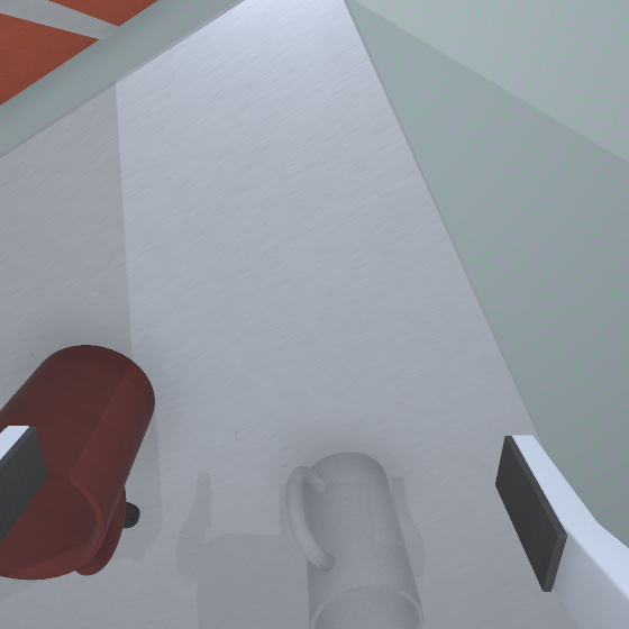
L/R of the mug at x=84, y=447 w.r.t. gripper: left
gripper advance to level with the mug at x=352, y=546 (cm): 13.3
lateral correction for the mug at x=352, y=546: right
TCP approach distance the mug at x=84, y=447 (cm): 11.7
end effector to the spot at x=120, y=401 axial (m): 0.166
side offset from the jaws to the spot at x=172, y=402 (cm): left by 9.4
